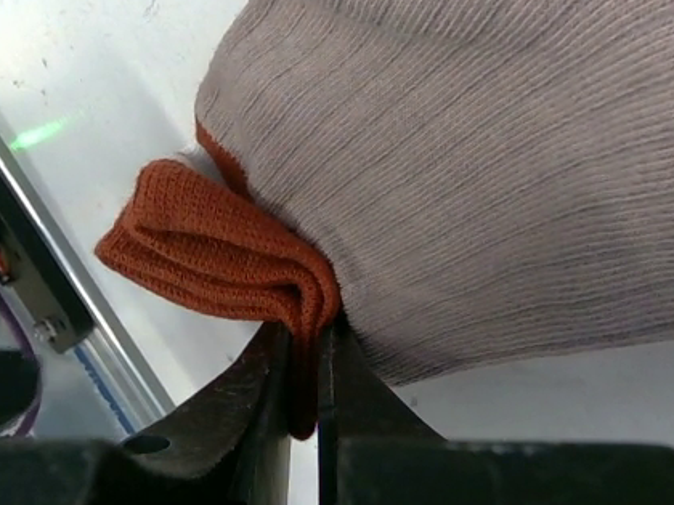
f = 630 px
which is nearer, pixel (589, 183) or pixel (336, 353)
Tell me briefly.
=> Pixel (589, 183), I think.
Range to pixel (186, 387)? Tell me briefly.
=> 259 mm or so.
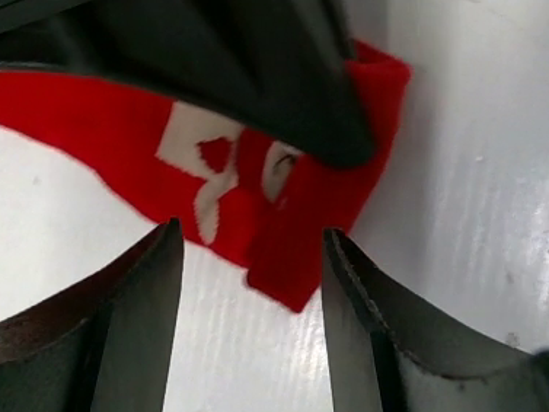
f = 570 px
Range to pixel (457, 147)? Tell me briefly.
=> 175 mm or so.
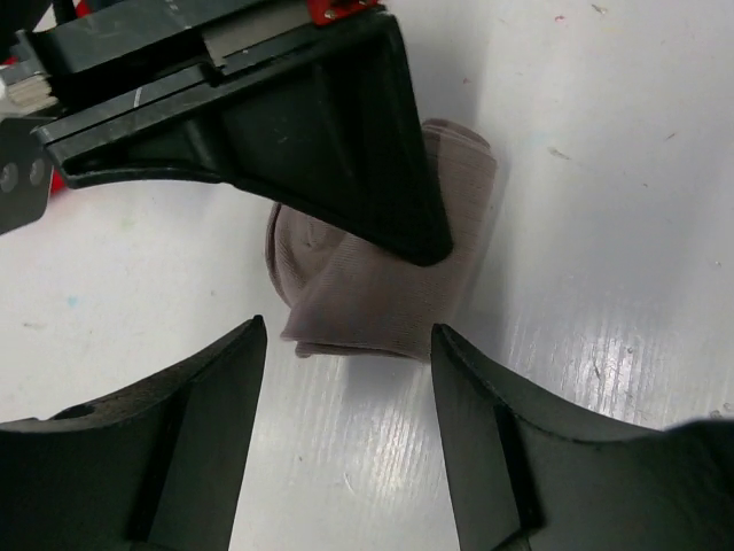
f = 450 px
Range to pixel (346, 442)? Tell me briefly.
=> 201 mm or so.
